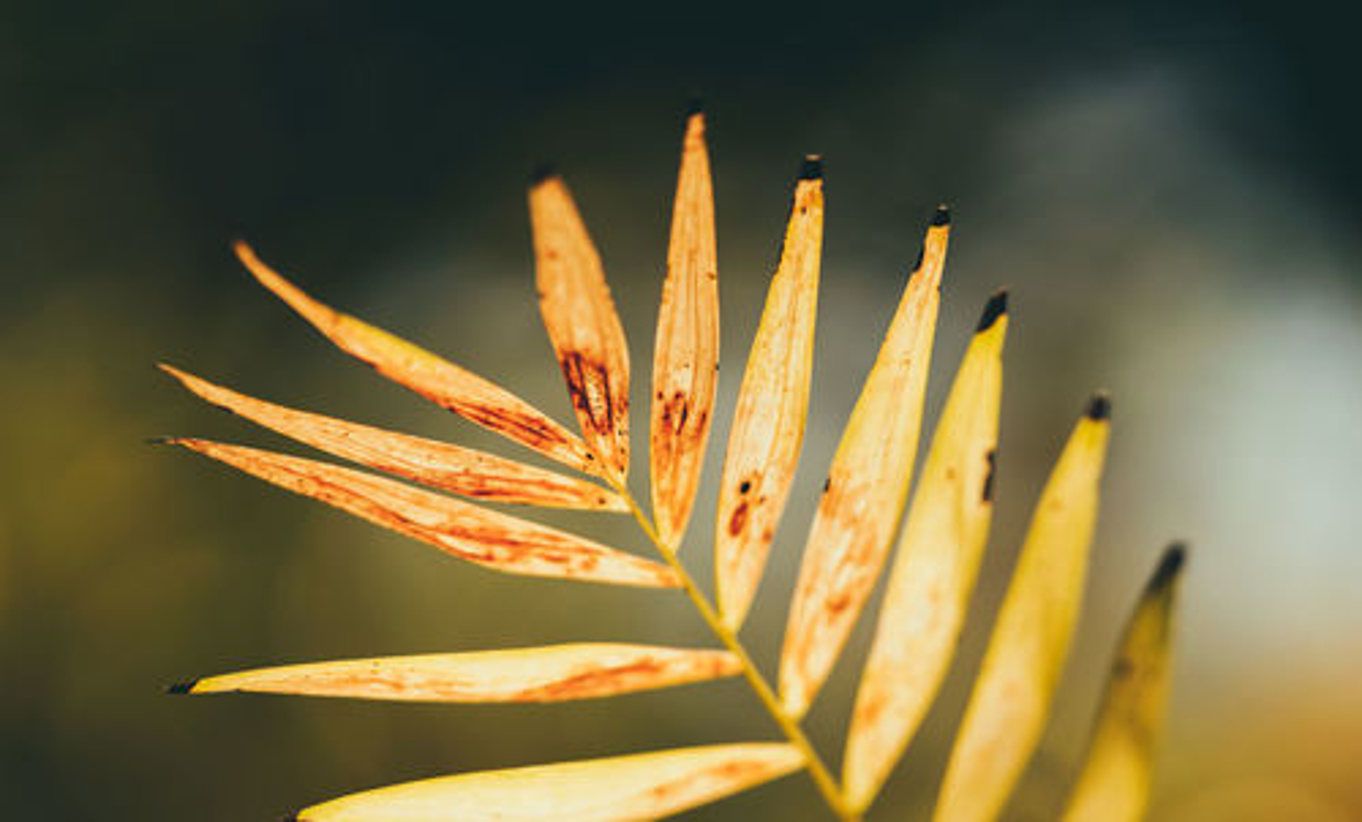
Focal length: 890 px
> Are the camera and the yellow leaflet at (483,676) separated by more than 8.6 inches?
(A) No (B) Yes
A
> How far does the camera sit from point (679,436)?
(A) 6.9 inches (B) 10.8 inches
A
> What depth would a depth sensor at the camera report for point (867,496)?
(A) 23.9 inches (B) 10.1 inches (C) 15.5 inches (D) 6.5 inches
D
